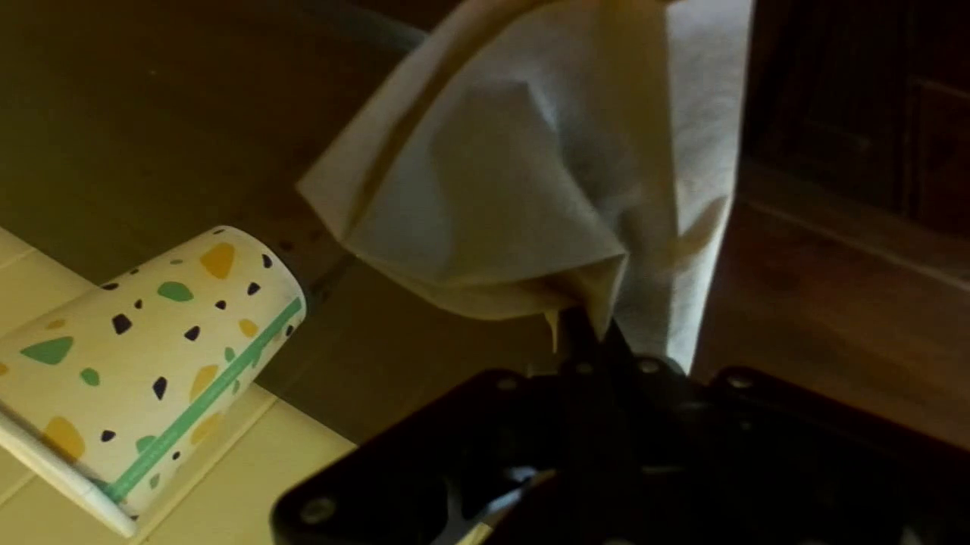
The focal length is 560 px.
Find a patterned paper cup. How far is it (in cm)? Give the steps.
Location: (159, 363)
Edge pixels: (56, 447), (237, 229)
Apparent span = √((237 − 56)² + (447 − 229)²) = 283 px
Actual span ≈ 10.6 cm
Depth = focal length × actual span / apparent span = 560 × 10.6 / 283 = 21.0 cm
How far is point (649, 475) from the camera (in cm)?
9.1
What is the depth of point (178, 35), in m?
0.191
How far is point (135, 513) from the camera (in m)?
0.198
